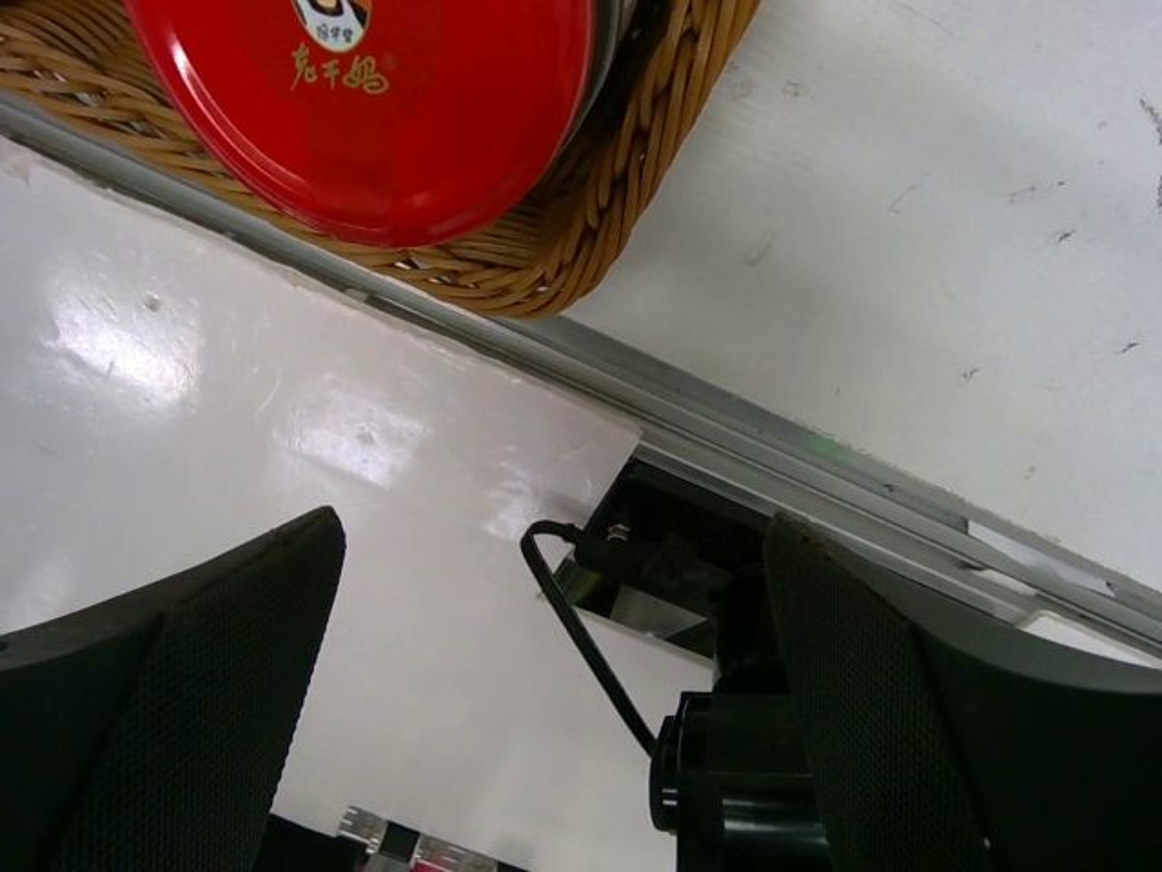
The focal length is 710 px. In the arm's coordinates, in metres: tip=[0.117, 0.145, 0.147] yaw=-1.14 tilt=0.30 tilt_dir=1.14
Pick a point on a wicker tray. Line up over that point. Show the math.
Wicker tray: at (69, 55)
Where the gripper would land: (643, 261)
Error right in the picture ≈ -0.155 m
Error up in the picture ≈ 0.070 m
Picture right, in the arm's axes = (cos(yaw), sin(yaw)) = (cos(-1.14), sin(-1.14)) = (0.418, -0.909)
Picture up, in the arm's axes = (-sin(yaw), cos(yaw)) = (0.909, 0.418)
Move = error right × picture right + error up × picture up = -0.155 × (0.418, -0.909) + 0.070 × (0.909, 0.418) = (-0.001, 0.170) m
Goal = tip + move = (0.117, 0.145) + (-0.001, 0.170) = (0.116, 0.315) m
Distance to move = √((-0.001)² + 0.170²) = 0.170 m
Lined up to begin with (within 0.02 m)? 0.170 ≥ 0.02, so no
